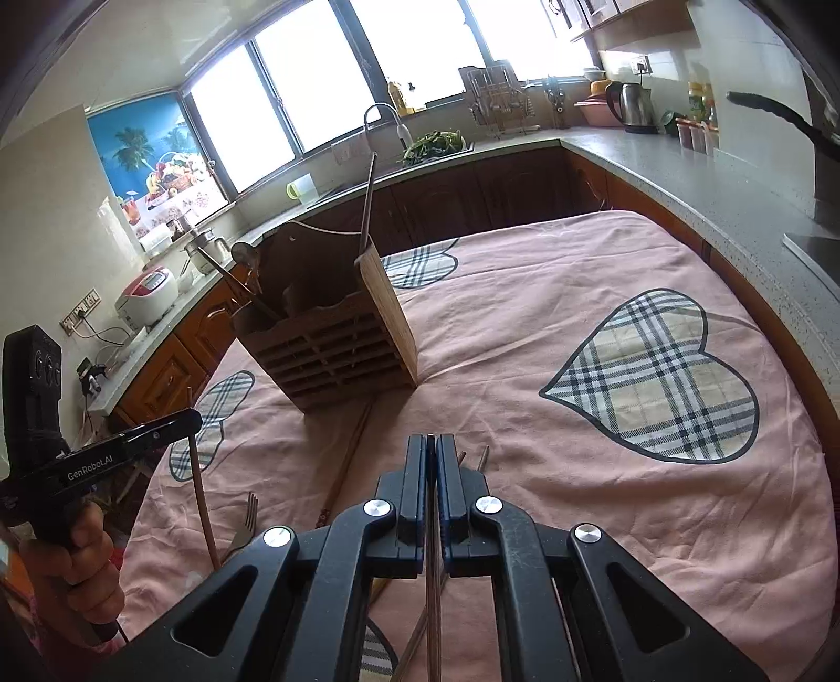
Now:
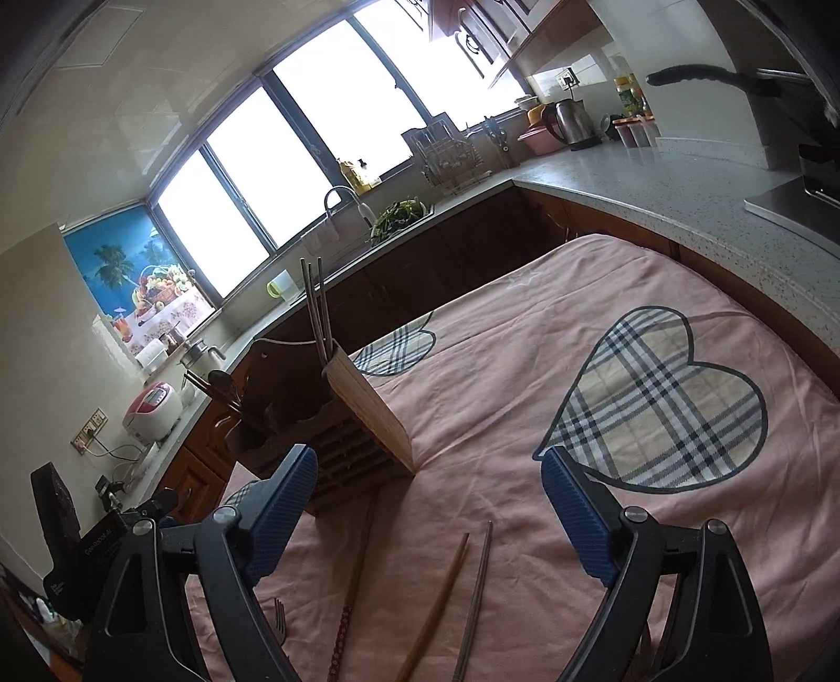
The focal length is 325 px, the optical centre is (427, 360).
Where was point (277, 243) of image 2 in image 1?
[305, 147]
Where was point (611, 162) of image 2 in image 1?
[663, 154]
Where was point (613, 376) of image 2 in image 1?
[628, 341]
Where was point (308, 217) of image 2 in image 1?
[343, 127]
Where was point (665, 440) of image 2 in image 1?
[666, 411]
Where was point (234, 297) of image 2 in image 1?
[250, 192]
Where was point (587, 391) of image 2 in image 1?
[601, 346]
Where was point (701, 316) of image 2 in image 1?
[719, 315]
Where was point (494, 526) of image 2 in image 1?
[491, 451]
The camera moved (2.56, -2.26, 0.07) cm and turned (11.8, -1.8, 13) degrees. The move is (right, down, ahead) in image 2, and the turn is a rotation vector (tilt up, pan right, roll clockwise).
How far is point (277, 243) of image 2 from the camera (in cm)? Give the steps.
In image 1: (305, 147)
Lens distortion: too large to triangulate
Depth by eye ≈ 195.2 cm
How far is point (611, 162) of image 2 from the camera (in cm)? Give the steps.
In image 1: (663, 154)
Lens distortion: too large to triangulate
Depth by eye ≈ 61.9 cm
